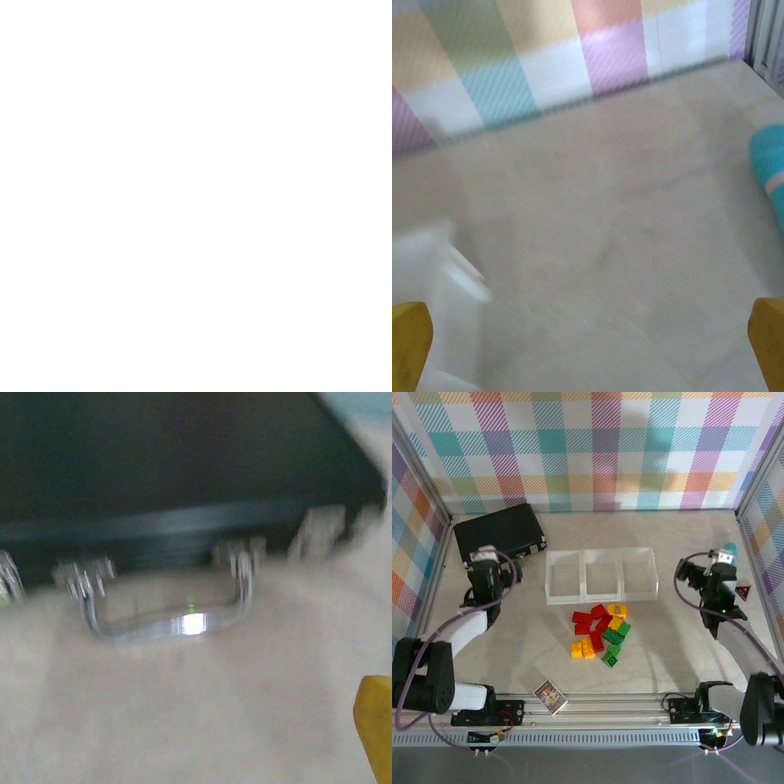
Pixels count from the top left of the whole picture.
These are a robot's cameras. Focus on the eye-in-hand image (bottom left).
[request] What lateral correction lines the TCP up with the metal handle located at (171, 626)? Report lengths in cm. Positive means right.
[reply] 1.0
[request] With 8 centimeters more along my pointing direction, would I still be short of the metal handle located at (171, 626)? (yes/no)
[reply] Yes.
